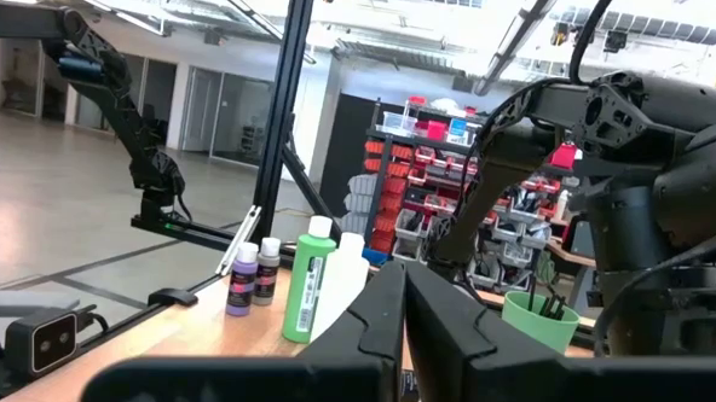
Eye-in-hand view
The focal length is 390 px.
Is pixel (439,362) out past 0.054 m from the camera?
yes

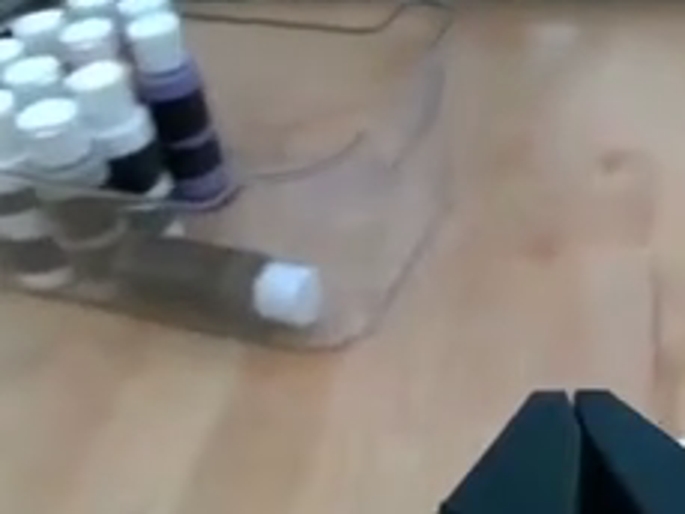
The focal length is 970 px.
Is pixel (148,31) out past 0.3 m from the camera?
yes

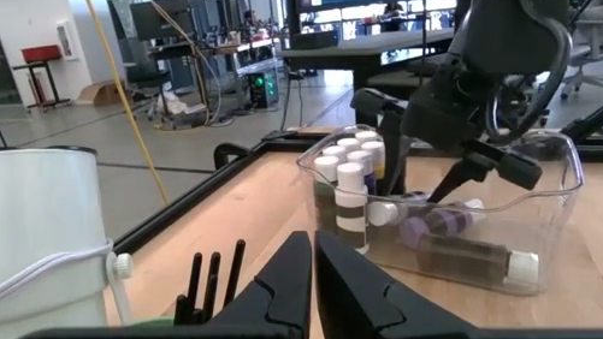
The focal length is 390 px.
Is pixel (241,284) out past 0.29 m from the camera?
yes

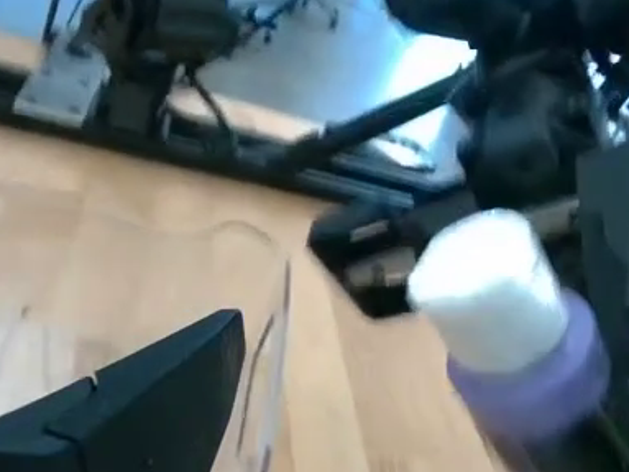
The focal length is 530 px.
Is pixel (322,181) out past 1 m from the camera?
no

